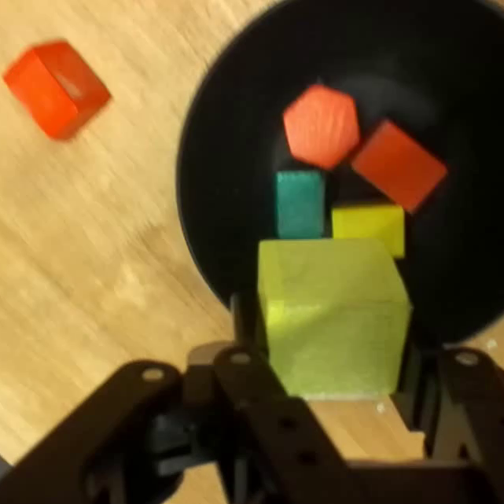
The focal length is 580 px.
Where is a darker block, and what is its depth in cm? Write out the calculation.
Position in the image: (399, 165)
Edges: (366, 141), (431, 193)
Apparent size = √((431 - 366)² + (193 - 141)²) = 83 px
Real size ≈ 4.0 cm
Depth = focal length · real size / apparent size = 580 · 4.0 / 83 = 28.0 cm
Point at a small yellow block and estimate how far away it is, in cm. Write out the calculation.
Position in the image: (369, 222)
Edges: (332, 231), (404, 231)
Apparent size = 404 - 332 = 72 px
Real size ≈ 3.6 cm
Depth = focal length · real size / apparent size = 580 · 3.6 / 72 = 29.0 cm
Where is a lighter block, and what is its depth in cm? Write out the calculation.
Position in the image: (321, 127)
Edges: (284, 113), (359, 140)
Apparent size = √((359 - 284)² + (140 - 113)²) = 80 px
Real size ≈ 3.9 cm
Depth = focal length · real size / apparent size = 580 · 3.9 / 80 = 28.3 cm
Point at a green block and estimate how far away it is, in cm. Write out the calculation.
Position in the image: (299, 205)
Edges: (274, 205), (324, 204)
Apparent size = √((324 - 274)² + (205 - 204)²) = 50 px
Real size ≈ 2.5 cm
Depth = focal length · real size / apparent size = 580 · 2.5 / 50 = 29.0 cm
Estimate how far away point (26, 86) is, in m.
0.299
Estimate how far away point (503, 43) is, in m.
0.236
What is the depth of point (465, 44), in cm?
25.4
